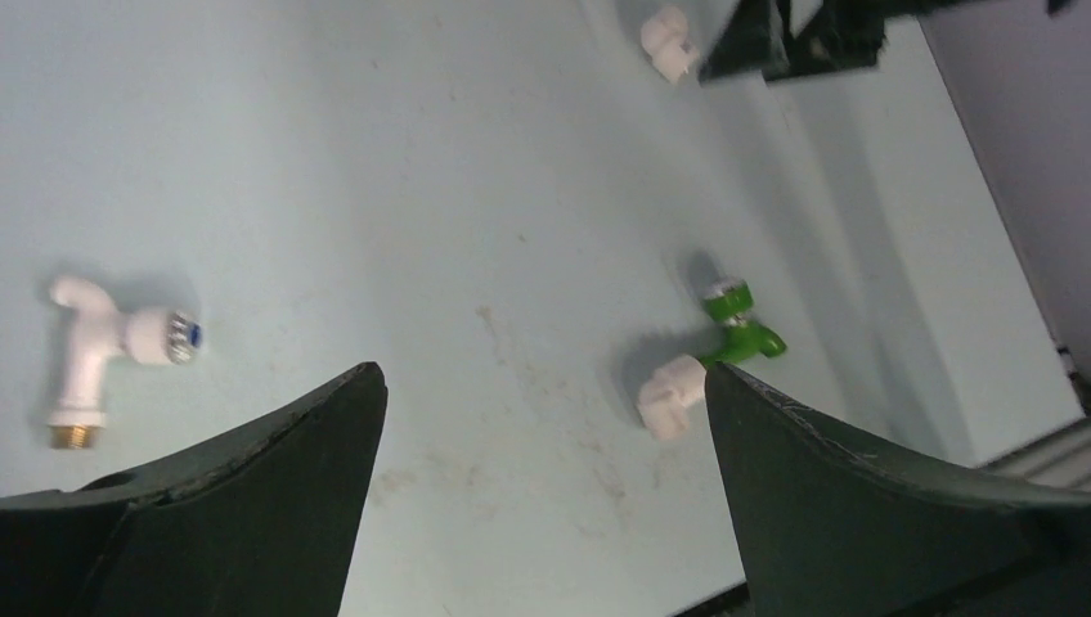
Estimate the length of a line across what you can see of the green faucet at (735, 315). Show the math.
Real size ≈ 7.1 cm
Edge pixels: (729, 277), (743, 360)
Size in the image = √((743 − 729)² + (360 − 277)²) = 84 px
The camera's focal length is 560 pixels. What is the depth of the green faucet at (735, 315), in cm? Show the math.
Distance = focal length × real size ÷ size in the image = 560 × 7.1 ÷ 84 = 47.3 cm
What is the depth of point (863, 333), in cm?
53.7
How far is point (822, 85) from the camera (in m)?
0.589
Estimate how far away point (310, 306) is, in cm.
40.2
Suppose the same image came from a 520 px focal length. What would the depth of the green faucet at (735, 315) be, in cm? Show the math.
Distance = focal length × real size ÷ size in the image = 520 × 7.1 ÷ 84 = 44.0 cm
